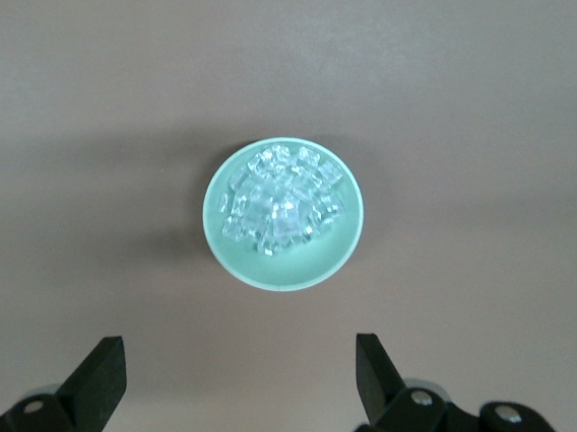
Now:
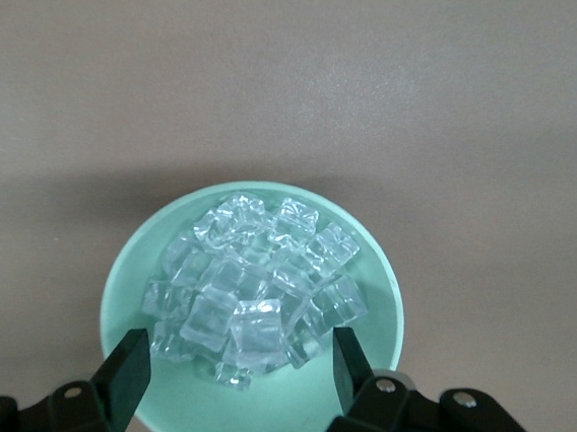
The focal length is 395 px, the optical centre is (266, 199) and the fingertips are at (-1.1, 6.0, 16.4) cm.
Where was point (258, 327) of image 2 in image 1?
[285, 217]
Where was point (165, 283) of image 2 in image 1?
[231, 195]
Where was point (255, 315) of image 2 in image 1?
[284, 210]
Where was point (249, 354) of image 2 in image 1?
[279, 232]
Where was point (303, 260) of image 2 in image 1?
[310, 182]
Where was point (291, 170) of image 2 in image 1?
[304, 130]
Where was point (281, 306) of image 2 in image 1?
[298, 206]
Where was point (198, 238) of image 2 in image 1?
[250, 170]
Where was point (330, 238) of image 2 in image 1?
[326, 170]
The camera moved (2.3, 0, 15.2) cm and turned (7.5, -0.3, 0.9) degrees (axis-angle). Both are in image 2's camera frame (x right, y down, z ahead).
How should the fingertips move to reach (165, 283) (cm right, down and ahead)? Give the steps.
In image 1: (231, 195)
Lens distortion: small
Without the rotation = (231, 195) rotated by (-7.5, 0.3, -0.9) degrees = (233, 247)
Shift in x = 233 - 165 = 68 px
Pixels from centre = 233 - 266 = -33 px
Depth = (focal length * move right - pixels from centre * move ahead) / shift = (395 * 2.3 - (-33) * 15.2) / 68 = (908.5 - (-501.6)) / 68 = 1410.1 / 68 = 20.7 cm
Right of the camera = (x - centre x) * depth / focal length = (165 - 266) * 20.7 / 395 = -5.3 cm
Down from the camera = (y - centre y) * depth / focal length = (283 - 199) * 20.7 / 395 = 4.4 cm
Offset = (right, down, depth) - fingertips = (-5.3, 4.4, 20.7) - (-1.1, 6.0, 16.4) = (-4.2, -1.6, 4.3) cm
Between the fingers? no
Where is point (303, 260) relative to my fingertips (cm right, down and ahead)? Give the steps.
In image 1: (310, 182)
Lens distortion: small
Without the rotation = (310, 182) rotated by (-7.5, 0.3, -0.9) degrees = (312, 233)
Shift in y = 233 - 260 = -27 px
Pixels from centre = 233 - 199 = 34 px
Depth = (focal length * move down - pixels from centre * move ahead) / shift = (395 * 0 - 34 * 15.2) / (-27) = (0 - 516.8) / (-27) = -516.8 / (-27) = 19.1 cm
Right of the camera = (x - centre x) * depth / focal length = (303 - 266) * 19.1 / 395 = 1.8 cm
Down from the camera = (y - centre y) * depth / focal length = (260 - 199) * 19.1 / 395 = 2.9 cm
Offset = (right, down, depth) - fingertips = (1.8, 2.9, 19.1) - (-1.1, 6.0, 16.4) = (2.9, -3.1, 2.7) cm
Between the fingers? no
